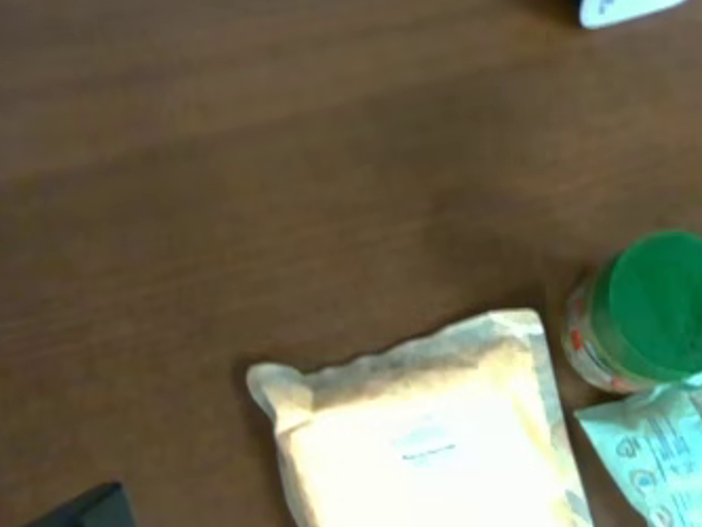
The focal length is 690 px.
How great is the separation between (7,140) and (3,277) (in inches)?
2.97

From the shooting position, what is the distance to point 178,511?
342 mm

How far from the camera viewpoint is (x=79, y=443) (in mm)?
353

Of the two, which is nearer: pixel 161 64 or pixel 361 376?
pixel 361 376

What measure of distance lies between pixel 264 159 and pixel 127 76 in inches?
3.53

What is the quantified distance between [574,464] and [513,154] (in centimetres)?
17.7

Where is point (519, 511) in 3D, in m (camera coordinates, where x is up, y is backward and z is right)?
(-0.120, -0.319, 0.081)

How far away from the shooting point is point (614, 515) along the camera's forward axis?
0.332 metres

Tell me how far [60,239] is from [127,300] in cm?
4.8

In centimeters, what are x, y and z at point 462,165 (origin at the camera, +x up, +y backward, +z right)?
(5.6, -38.9, 6.4)

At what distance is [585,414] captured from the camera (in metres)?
0.334

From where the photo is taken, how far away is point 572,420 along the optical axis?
0.346 meters

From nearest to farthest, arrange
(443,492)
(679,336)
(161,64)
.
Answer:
1. (679,336)
2. (443,492)
3. (161,64)

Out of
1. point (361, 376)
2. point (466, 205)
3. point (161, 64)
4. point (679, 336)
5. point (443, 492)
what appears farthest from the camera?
point (161, 64)

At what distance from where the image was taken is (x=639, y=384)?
0.995 ft

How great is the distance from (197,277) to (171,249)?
20mm

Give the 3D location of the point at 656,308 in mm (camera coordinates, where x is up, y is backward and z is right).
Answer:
(-20, -278, 132)

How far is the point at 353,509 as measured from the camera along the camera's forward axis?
1.039 ft

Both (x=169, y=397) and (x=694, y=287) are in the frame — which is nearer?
(x=694, y=287)

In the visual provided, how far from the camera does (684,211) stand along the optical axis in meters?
0.378

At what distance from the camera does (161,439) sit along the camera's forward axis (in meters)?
0.352

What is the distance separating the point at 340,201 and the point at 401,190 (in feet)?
0.112

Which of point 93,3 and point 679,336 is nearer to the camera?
point 679,336
